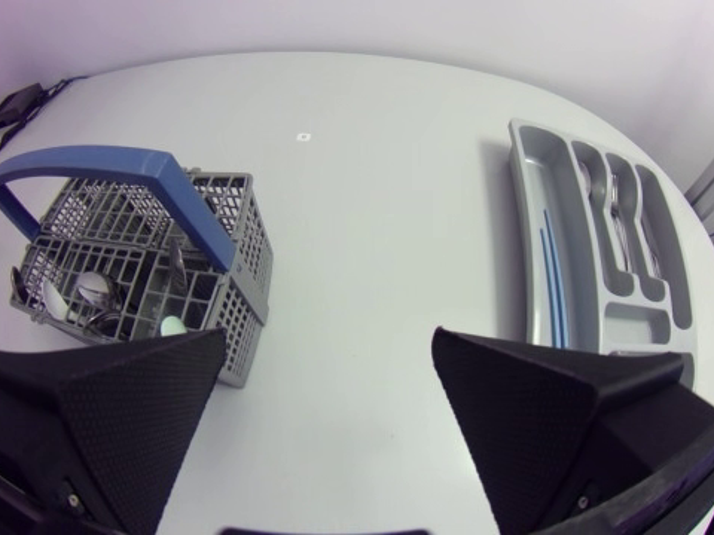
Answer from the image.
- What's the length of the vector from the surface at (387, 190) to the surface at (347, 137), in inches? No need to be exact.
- 4 inches
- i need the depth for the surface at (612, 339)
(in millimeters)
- 294 millimeters
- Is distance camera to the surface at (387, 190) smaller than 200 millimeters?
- no
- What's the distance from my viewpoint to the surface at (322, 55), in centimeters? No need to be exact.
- 54 centimeters
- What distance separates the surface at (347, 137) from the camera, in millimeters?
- 431 millimeters
